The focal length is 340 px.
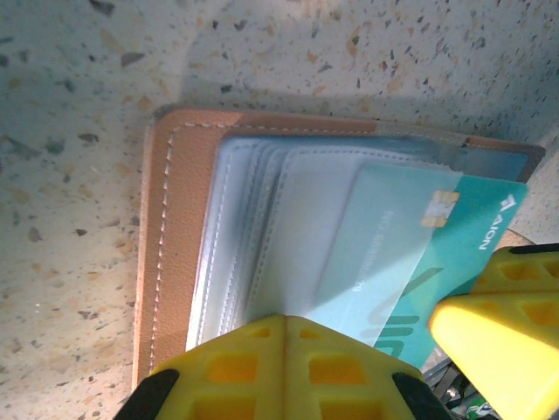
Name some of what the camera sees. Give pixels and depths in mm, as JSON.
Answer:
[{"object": "card holder", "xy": [175, 227], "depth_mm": 66}]

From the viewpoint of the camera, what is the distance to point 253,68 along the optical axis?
6.6cm

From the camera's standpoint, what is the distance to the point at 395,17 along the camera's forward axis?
79 mm

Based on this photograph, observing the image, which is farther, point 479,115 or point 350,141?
point 479,115

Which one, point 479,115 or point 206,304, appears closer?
point 206,304

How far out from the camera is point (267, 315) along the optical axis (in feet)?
0.284

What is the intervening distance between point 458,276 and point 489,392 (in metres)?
0.036

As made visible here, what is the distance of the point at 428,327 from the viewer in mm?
121

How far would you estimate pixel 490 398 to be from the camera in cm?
10.4

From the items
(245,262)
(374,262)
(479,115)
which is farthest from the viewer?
(479,115)

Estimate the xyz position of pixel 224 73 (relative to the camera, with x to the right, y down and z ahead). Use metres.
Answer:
(-0.010, -0.025, 0.063)

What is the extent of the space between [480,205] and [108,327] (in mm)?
100

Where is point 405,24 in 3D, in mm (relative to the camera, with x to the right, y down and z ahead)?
(31, -45, 82)

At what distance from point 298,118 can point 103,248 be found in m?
0.047

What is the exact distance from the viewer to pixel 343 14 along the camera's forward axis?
0.234 feet

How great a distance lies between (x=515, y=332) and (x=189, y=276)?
0.090 metres

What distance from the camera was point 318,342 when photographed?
0.241 ft

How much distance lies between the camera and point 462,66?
104 millimetres
